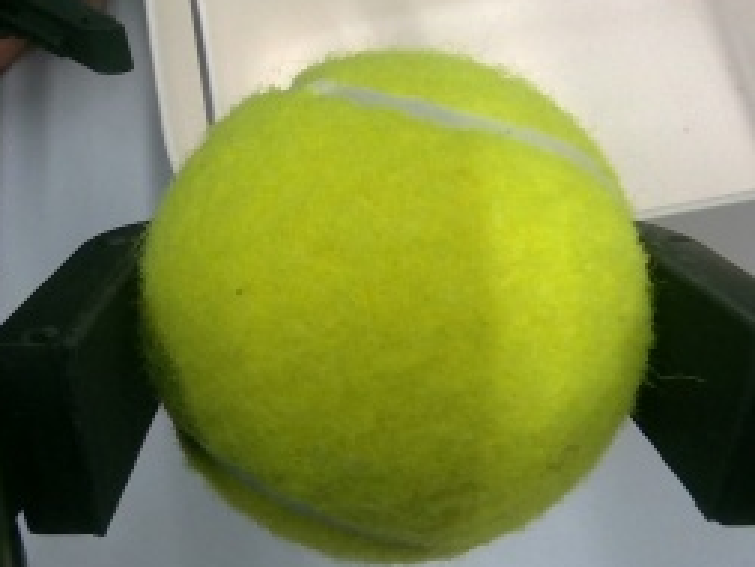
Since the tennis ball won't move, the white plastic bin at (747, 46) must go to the left in the image to meet it.
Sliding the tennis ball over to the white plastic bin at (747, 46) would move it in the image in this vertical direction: up.
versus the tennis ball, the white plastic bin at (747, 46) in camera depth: farther
